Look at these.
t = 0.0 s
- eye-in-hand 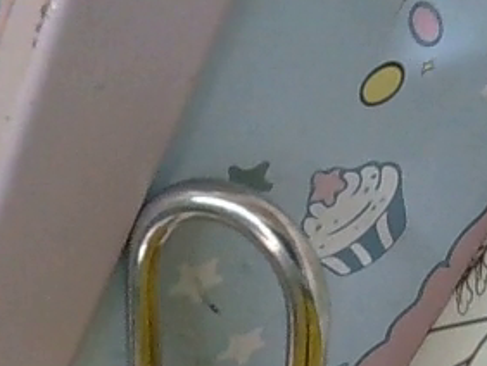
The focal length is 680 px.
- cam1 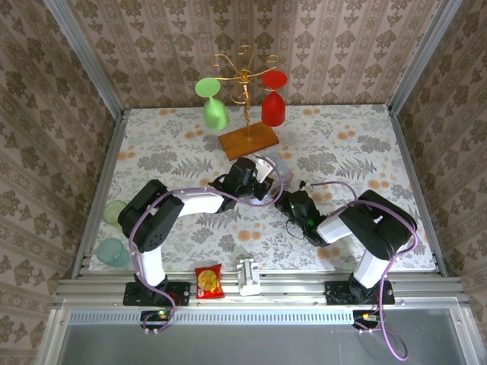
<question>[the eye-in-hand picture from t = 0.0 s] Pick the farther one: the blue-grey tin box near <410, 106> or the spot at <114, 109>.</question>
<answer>the blue-grey tin box near <410, 106></answer>
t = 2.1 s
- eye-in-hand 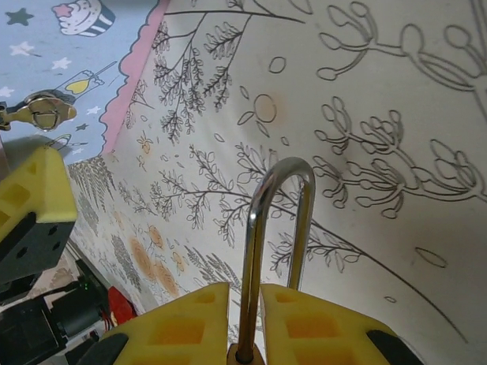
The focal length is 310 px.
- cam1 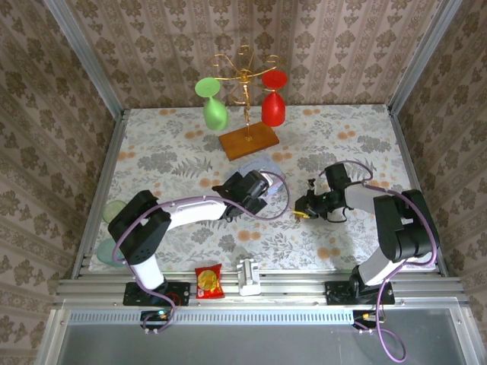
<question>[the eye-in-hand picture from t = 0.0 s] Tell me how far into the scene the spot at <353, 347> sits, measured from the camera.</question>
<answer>about 101 millimetres</answer>
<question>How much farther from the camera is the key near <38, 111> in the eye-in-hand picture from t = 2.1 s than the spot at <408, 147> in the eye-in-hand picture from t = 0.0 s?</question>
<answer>36 millimetres</answer>
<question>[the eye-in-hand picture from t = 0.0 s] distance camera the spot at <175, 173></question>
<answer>about 73 millimetres</answer>
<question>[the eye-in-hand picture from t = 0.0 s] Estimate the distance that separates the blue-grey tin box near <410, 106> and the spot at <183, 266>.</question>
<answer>about 34 millimetres</answer>
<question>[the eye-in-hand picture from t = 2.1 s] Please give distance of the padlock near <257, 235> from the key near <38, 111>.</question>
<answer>about 108 millimetres</answer>
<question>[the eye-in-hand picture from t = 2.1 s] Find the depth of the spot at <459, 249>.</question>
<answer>about 66 millimetres</answer>
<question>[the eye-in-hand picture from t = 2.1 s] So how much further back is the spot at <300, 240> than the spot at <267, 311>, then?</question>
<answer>about 23 millimetres</answer>
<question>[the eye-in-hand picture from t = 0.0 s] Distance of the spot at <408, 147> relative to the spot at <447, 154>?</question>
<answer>about 7 millimetres</answer>
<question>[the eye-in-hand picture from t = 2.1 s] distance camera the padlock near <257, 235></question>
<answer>about 73 millimetres</answer>
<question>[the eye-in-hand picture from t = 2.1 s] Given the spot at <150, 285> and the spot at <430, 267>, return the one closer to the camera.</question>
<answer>the spot at <430, 267></answer>
